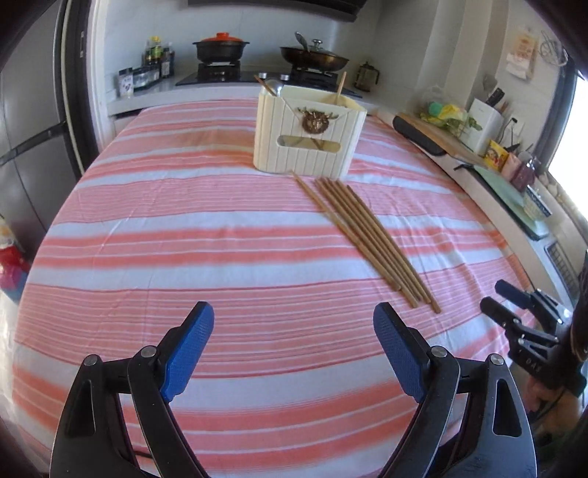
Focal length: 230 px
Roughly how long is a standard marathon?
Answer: About 42.2 kilometres.
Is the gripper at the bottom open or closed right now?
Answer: It's open.
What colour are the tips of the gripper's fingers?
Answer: The gripper's fingertips are blue.
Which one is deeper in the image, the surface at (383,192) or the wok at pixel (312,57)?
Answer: The wok at pixel (312,57)
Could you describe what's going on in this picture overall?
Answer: This is a kitchen scene with a striped surface in the middle, where several long, thin sticks lie near a ribbed container. Cooking pans sit on a stove at the back, and various kitchen items line the counter on the right. Black robotic parts reach in from the bottom and right edges.
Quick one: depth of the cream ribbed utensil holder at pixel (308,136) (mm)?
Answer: About 302 millimetres
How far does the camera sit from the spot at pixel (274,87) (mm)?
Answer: About 327 millimetres
